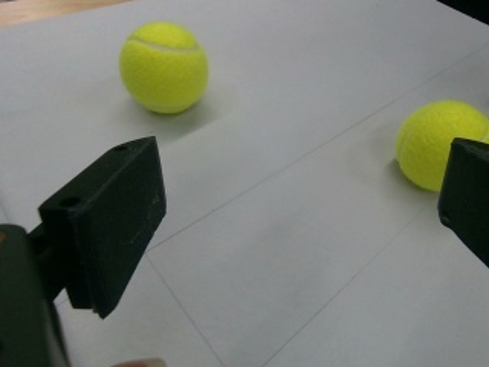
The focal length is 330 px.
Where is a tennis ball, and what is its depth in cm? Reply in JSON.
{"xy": [162, 58], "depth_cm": 23.0}
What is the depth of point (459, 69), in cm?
39.3
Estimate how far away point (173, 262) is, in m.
0.196
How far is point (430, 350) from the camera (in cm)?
18.5
